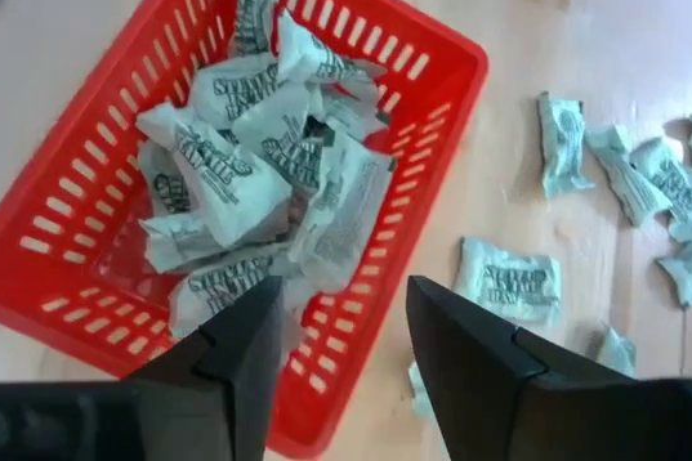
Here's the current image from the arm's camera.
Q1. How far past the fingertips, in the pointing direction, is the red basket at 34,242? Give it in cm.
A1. 2.3 cm

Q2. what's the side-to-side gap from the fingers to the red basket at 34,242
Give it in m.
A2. 0.097 m to the left

